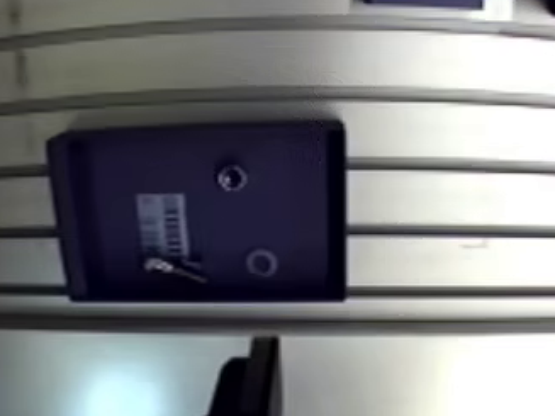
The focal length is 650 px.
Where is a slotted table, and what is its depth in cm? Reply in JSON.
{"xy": [545, 133], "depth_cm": 44.6}
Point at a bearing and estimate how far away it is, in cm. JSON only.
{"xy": [262, 262], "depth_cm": 48.1}
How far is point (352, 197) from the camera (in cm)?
46.7
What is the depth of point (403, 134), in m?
0.449
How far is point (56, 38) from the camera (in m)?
0.425
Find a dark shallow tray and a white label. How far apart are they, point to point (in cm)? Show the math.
Dark shallow tray: at (102, 202), depth ≈ 46.3 cm
White label: at (160, 219), depth ≈ 46.8 cm
Gap in the image plane ≈ 4.6 cm
Depth gap = 46.8 - 46.3 = 0.5 cm
Total distance = √(gap in the image plane² + depth gap²) = √(4.6² + 0.5²) = 4.6 cm
